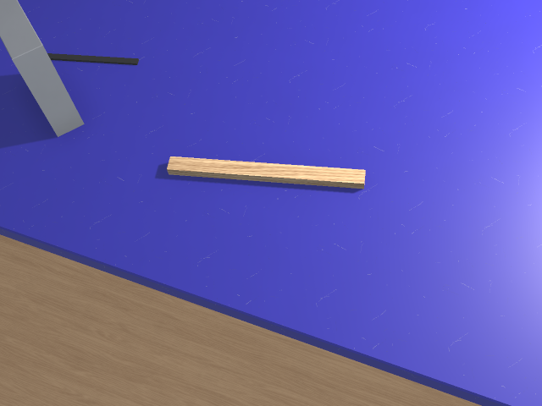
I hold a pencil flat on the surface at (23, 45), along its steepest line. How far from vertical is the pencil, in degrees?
90
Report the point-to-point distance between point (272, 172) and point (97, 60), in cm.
35.9
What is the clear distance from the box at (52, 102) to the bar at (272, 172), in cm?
15.6
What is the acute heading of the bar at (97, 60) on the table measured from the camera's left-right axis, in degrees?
9
